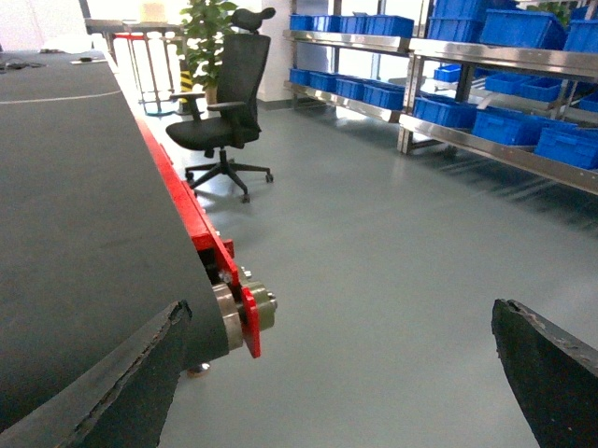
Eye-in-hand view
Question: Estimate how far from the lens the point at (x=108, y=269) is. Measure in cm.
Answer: I'd say 48.3cm.

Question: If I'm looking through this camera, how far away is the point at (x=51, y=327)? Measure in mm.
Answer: I'd say 397mm.

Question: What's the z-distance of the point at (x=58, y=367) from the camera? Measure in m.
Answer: About 0.368m.

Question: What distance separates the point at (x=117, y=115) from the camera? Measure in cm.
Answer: Roughly 116.4cm from the viewpoint.

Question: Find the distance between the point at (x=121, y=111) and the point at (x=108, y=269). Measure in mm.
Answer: I get 904mm.

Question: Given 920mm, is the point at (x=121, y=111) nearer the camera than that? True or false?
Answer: false

